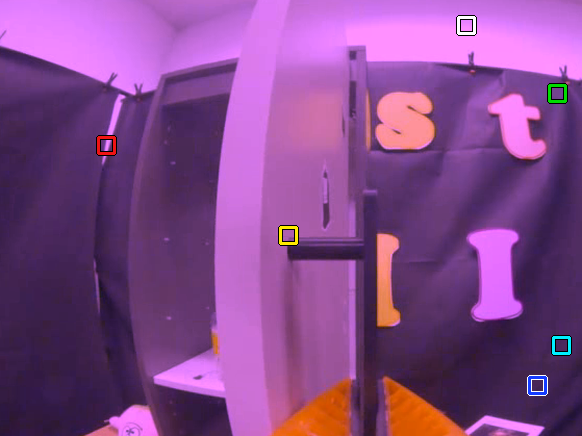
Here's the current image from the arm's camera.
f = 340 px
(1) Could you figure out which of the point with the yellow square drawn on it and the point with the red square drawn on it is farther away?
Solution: The point with the red square drawn on it
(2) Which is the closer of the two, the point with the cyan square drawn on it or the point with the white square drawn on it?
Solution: The point with the cyan square drawn on it
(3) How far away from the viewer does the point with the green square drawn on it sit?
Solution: 86.6cm
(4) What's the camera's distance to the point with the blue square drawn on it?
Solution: 65.8cm
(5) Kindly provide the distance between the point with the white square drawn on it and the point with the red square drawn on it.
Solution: 160.9cm
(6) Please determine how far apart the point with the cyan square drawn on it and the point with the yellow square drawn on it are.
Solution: 101.2cm
